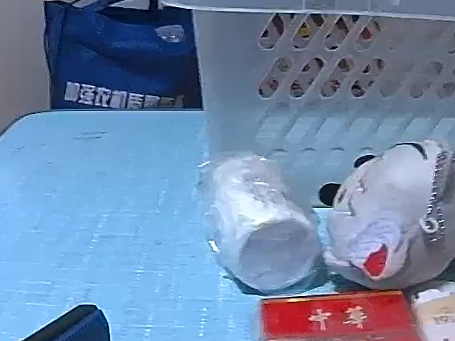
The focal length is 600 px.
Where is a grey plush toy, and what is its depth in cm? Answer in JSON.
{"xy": [399, 219], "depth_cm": 22.5}
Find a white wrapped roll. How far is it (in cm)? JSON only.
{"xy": [257, 223], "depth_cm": 24.3}
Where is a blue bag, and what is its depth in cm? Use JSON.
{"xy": [116, 62], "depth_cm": 83.6}
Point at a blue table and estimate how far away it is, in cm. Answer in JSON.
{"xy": [78, 247], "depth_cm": 28.4}
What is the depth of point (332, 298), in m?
0.217
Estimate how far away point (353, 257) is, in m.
0.230
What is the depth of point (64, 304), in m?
0.241
